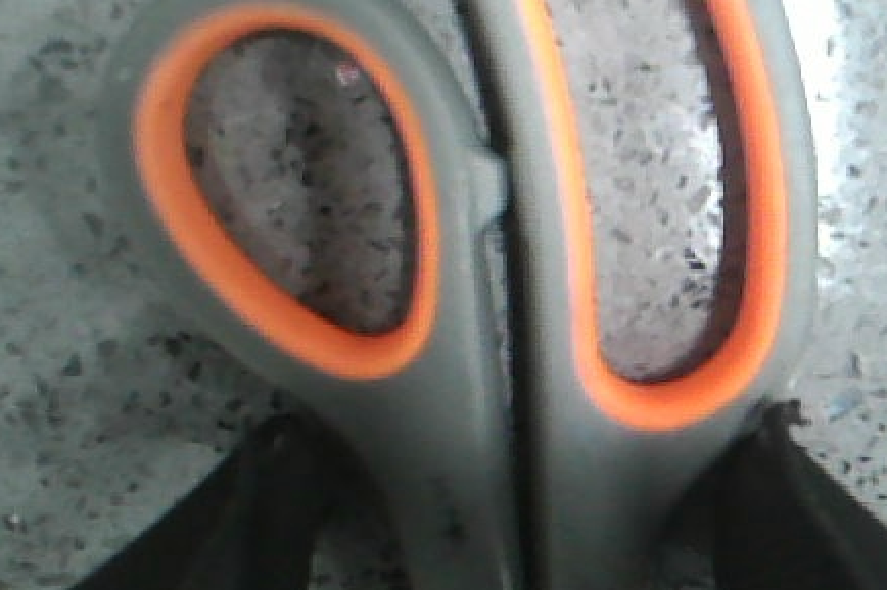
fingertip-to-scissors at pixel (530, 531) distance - 0.5 centimeters
